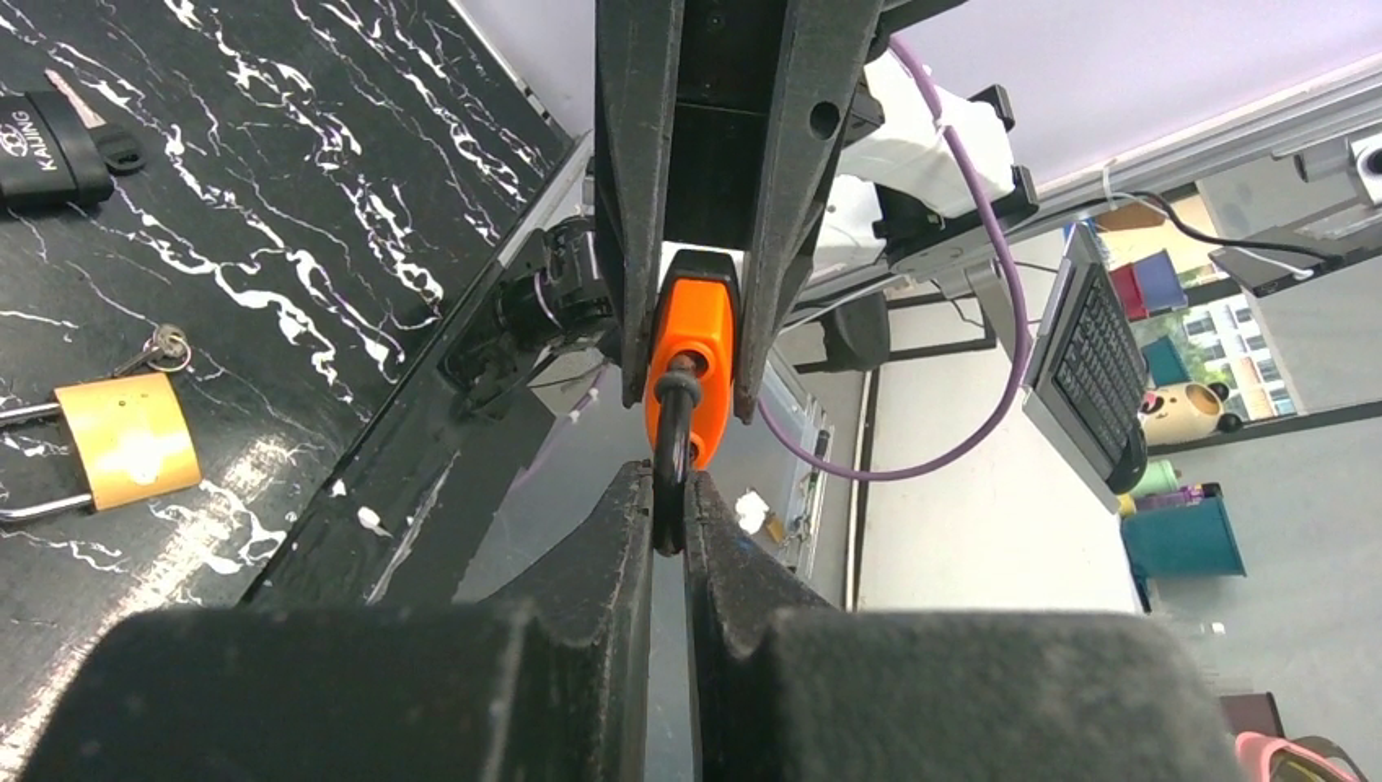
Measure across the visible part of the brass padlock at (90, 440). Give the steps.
True span ≈ 6.6 cm
Opposite edges: (81, 384), (102, 509)
Apparent span = √((102 - 81)² + (509 - 384)²) = 127 px
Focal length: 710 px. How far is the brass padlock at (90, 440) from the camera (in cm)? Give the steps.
Distance from the camera = focal length · true span / apparent span = 710 · 6.6 / 127 = 36.9 cm
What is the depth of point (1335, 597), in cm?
204.5
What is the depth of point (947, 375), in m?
3.03
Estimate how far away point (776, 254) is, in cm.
18.5
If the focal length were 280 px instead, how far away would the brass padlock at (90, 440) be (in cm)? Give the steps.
Distance from the camera = focal length · true span / apparent span = 280 · 6.6 / 127 = 14.6 cm
